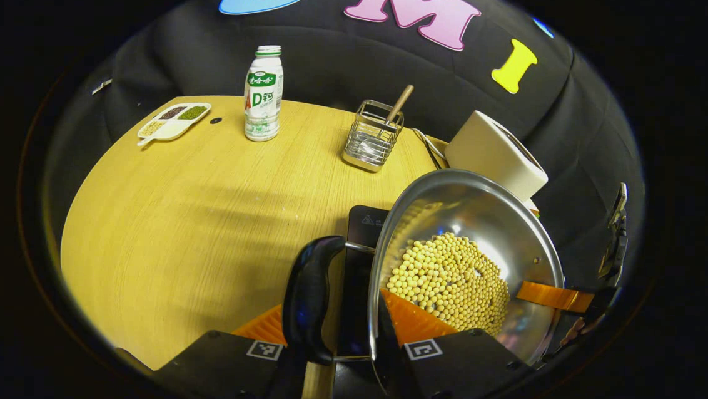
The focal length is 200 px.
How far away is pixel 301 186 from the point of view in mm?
286

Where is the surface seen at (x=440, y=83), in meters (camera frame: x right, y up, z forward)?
(0.264, 0.395, 0.465)

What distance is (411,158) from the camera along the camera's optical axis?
427 mm

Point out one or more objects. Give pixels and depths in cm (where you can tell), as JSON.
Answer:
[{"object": "pot", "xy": [476, 226], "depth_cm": 24.2}, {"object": "desk", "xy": [194, 226], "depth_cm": 19.1}, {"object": "soybeans", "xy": [451, 282], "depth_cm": 19.1}, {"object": "wire caddy", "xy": [373, 135]}, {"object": "drink bottle", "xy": [263, 94], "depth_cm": 25.1}, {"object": "black handle", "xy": [308, 298], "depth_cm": 8.4}]

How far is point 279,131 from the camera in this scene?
1.200 feet

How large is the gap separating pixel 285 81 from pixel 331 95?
0.145m

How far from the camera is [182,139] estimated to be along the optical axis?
0.903 ft

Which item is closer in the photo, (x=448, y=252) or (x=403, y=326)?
(x=403, y=326)

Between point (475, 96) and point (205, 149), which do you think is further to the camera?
point (475, 96)

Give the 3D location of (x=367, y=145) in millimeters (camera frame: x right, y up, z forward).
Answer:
(24, 106, 332)

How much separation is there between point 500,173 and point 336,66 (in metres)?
0.492

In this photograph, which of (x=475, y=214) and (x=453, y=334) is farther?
(x=475, y=214)

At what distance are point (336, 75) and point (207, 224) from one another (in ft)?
1.695

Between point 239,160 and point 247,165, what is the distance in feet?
0.071

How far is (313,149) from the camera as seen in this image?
35.4 centimetres

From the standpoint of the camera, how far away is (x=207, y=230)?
19.5cm

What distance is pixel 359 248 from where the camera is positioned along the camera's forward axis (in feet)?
0.573

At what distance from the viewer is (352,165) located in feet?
1.157
